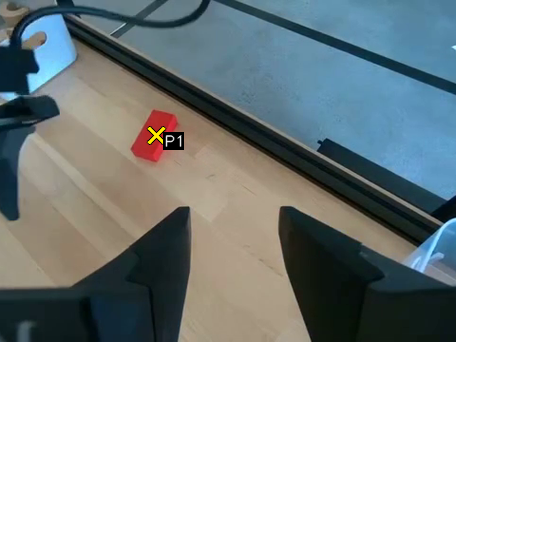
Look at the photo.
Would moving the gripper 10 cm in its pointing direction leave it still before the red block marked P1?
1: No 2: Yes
2

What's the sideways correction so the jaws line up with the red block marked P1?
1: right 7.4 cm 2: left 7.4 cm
2

